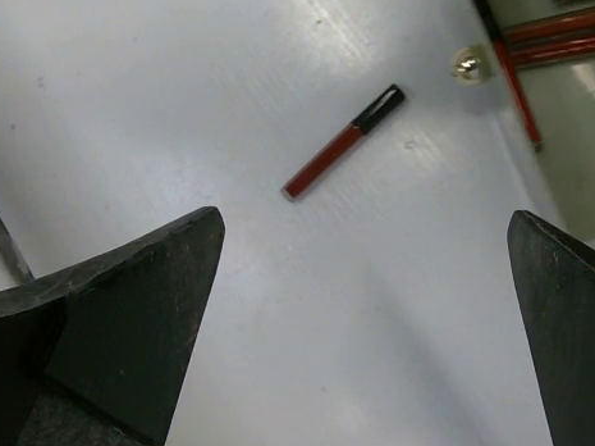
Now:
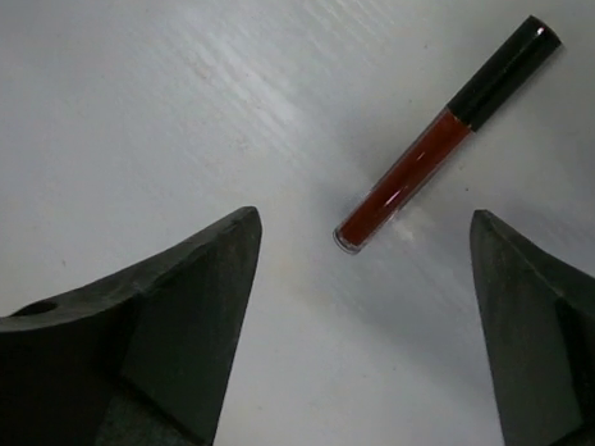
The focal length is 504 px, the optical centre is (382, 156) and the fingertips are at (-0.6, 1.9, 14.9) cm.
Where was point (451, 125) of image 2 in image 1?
[353, 131]
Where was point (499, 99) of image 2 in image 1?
[378, 118]
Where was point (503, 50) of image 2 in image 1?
[380, 97]
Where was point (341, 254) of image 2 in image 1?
[284, 202]
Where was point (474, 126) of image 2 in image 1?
[364, 131]
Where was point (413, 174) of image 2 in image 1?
[332, 155]
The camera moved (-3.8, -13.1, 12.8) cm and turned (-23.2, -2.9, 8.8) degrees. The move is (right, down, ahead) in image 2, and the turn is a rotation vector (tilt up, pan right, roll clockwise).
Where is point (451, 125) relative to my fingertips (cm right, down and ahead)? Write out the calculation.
Match in image 1: (353, 131)
Lens distortion: small
Without the rotation = (353, 131) rotated by (23.2, 2.9, -8.8) degrees = (356, -86)
Disparity in y = -86 − 125 = -211 px
Pixels from centre = -86 − 156 = -242 px
Depth = (focal length × move down − pixels from centre × move ahead) ÷ disparity = (504 × (-13.1) − (-242) × 12.8) ÷ (-211) = (-6602.4 − (-3097.6)) ÷ (-211) = -3504.8 ÷ (-211) = 16.6 cm
Right of the camera = (x − centre x) × depth ÷ focal length = (451 − 382) × 16.6 ÷ 504 = 2.3 cm
Down from the camera = (y − centre y) × depth ÷ focal length = (125 − 156) × 16.6 ÷ 504 = -1.0 cm
From the fingertips = (right, down, depth) − fingertips = (2.3, -1.0, 16.6) − (-0.6, 1.9, 14.9) = (2.9, -2.9, 1.7) cm
Between the fingers? no
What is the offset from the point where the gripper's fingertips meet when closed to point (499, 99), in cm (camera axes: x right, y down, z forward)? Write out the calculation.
Match in image 1: (378, 118)
Lens distortion: small
Without the rotation = (378, 118) rotated by (23.2, 2.9, -8.8) degrees = (381, -107)
Disparity in y = -107 − 99 = -206 px
Pixels from centre = -107 − 156 = -263 px
Depth = (focal length × move down − pixels from centre × move ahead) ÷ disparity = (504 × (-13.1) − (-263) × 12.8) ÷ (-206) = (-6602.4 − (-3366.4)) ÷ (-206) = -3236 ÷ (-206) = 15.7 cm
Right of the camera = (x − centre x) × depth ÷ focal length = (499 − 382) × 15.7 ÷ 504 = 3.6 cm
Down from the camera = (y − centre y) × depth ÷ focal length = (99 − 156) × 15.7 ÷ 504 = -1.8 cm
From the fingertips = (right, down, depth) − fingertips = (3.6, -1.8, 15.7) − (-0.6, 1.9, 14.9) = (4.2, -3.7, 0.8) cm
Between the fingers? no
